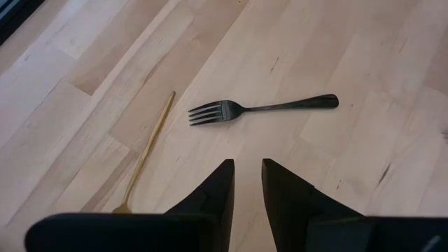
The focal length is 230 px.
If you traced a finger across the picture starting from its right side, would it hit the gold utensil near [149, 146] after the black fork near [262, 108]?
Yes
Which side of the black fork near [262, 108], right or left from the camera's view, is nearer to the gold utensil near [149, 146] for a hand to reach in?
Left
